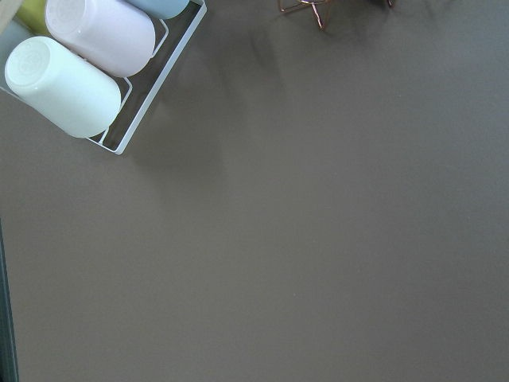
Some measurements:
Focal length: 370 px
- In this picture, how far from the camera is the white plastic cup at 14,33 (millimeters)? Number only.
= 367
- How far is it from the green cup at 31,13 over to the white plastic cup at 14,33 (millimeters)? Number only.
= 33
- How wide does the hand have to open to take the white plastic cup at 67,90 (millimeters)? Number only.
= 63
